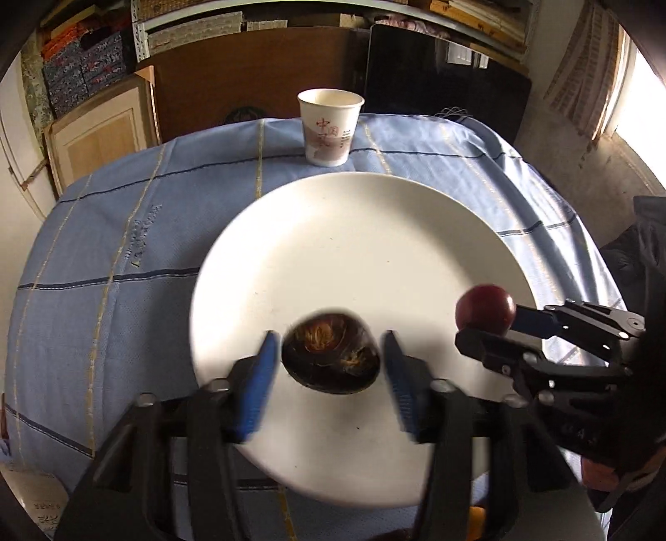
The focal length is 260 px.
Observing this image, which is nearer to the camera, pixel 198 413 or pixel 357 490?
pixel 198 413

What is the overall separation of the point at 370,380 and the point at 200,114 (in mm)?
1143

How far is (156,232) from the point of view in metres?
0.219

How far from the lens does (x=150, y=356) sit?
6.02 inches

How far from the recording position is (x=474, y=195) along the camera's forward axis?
0.291 m

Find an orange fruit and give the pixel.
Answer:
(477, 518)

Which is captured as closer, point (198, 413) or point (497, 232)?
point (198, 413)

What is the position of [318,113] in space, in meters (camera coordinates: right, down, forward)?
(-0.011, -0.169, 0.231)

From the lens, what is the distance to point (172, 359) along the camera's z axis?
155mm

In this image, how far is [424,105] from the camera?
2.996 ft

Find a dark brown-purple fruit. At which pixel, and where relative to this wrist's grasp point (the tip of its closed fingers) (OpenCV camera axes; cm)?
(331, 358), offset (0.1, 0.0, -2.7)

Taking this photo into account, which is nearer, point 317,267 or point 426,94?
point 317,267

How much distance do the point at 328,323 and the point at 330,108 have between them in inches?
8.72

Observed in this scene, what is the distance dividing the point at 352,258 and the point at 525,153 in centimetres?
161.5

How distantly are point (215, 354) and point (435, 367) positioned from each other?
0.478ft

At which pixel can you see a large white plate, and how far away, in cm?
(354, 233), 22.2 cm

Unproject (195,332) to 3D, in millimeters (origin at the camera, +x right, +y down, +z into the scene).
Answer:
(-78, 34, 132)

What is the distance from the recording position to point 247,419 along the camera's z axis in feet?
0.225

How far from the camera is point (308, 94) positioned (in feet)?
0.813

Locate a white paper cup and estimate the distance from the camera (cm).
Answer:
[331, 127], 24.4 cm

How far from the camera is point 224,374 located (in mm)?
131
